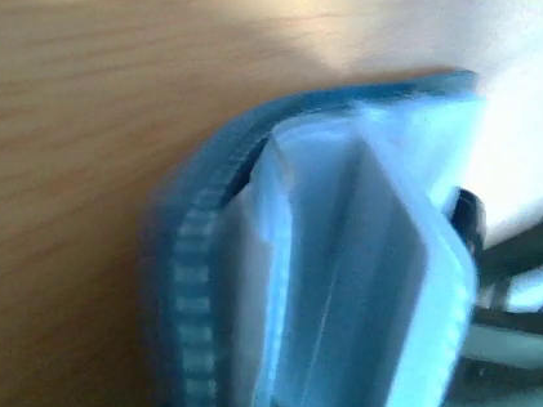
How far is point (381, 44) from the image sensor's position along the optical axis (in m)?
0.115

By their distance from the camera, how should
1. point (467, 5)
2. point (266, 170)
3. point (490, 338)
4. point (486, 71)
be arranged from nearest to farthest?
point (266, 170) → point (490, 338) → point (467, 5) → point (486, 71)

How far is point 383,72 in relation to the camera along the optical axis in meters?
0.121

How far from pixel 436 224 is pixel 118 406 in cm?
5.7

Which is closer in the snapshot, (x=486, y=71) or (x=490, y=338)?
(x=490, y=338)

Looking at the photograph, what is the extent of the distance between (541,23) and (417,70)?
0.470 ft

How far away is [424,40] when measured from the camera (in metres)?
0.136

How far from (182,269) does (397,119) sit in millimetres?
65

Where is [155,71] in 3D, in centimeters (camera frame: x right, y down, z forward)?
(-1.5, -1.6, 6.3)

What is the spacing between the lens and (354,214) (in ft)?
0.280

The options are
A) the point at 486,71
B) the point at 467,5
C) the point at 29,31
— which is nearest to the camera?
the point at 29,31

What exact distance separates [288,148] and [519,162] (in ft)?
1.017

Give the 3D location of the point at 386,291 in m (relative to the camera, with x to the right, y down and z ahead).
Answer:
(0.017, 0.013, 0.077)

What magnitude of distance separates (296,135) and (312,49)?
21 mm

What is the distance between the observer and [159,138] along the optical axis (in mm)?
67

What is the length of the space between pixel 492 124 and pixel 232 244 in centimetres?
20.1

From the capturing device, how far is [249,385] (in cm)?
6.7

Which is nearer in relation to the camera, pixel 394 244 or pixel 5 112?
pixel 5 112

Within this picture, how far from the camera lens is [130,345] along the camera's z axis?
7.6 centimetres

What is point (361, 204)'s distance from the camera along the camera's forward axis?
84mm

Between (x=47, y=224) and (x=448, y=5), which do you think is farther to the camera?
(x=448, y=5)

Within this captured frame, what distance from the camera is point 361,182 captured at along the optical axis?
8.5cm

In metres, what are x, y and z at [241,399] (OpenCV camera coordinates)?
(-0.004, 0.027, 0.067)
